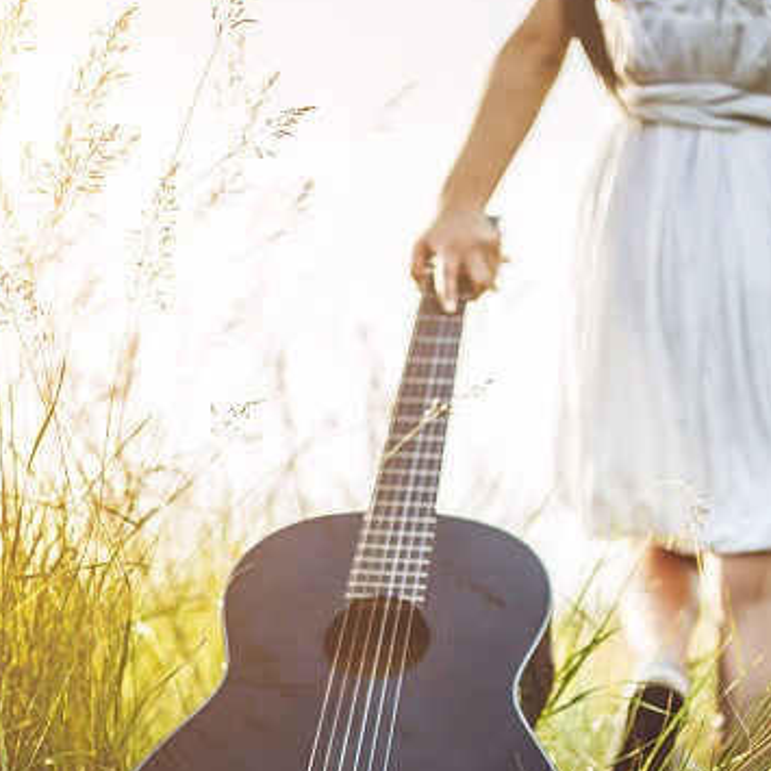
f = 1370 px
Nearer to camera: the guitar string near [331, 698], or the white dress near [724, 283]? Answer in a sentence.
It looks like the guitar string is nearer.
